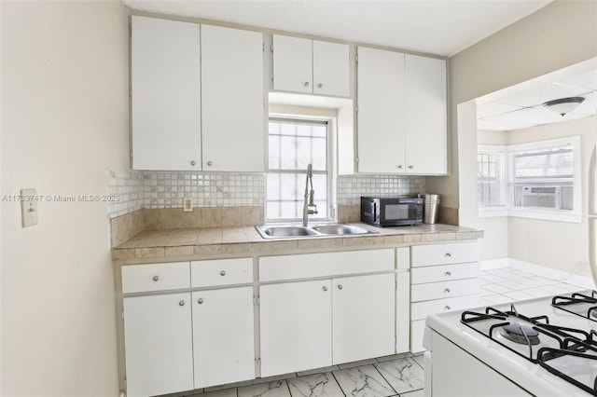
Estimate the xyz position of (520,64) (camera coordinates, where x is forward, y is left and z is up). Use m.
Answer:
(1.92, -1.53, 0.92)

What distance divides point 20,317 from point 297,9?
2.05 meters

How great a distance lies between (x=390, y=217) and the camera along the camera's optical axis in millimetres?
2314

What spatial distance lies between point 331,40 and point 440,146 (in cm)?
130

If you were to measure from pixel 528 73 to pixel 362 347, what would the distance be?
2.17m

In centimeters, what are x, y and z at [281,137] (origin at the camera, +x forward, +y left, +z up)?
(262, 16, 57)

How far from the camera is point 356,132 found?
2268 mm

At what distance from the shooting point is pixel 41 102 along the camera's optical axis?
948 mm

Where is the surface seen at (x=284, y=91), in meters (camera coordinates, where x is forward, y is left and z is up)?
(2.08, 0.10, 0.80)

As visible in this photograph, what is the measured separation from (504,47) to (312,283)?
7.17 ft

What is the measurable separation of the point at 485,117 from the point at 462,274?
7.57ft

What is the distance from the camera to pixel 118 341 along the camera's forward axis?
5.15 feet

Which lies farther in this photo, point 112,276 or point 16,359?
point 112,276

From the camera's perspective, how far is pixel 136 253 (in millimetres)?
1559

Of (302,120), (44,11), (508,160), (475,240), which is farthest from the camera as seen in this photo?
(508,160)

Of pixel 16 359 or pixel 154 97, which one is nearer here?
pixel 16 359

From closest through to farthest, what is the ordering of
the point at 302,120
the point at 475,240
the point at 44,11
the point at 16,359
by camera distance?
the point at 16,359
the point at 44,11
the point at 475,240
the point at 302,120

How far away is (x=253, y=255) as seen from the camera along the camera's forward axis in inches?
67.9

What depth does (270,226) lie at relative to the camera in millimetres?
2330

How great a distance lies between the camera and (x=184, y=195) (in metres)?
2.23

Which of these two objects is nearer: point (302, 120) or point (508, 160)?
point (302, 120)

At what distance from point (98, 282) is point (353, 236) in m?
1.45

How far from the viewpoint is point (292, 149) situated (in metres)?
2.64
